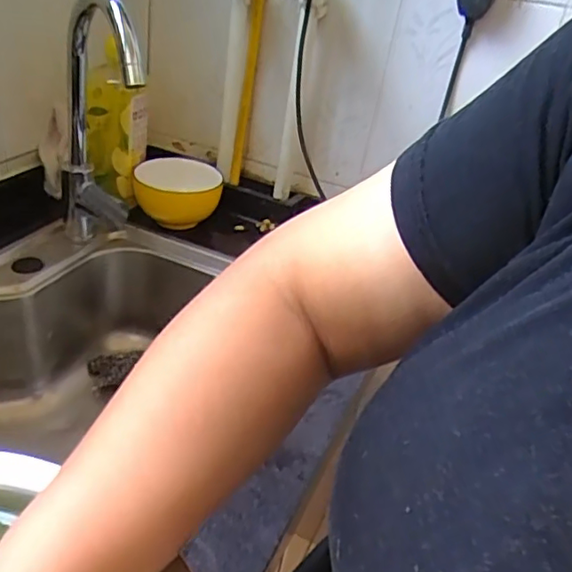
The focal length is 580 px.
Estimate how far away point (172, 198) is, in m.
0.86
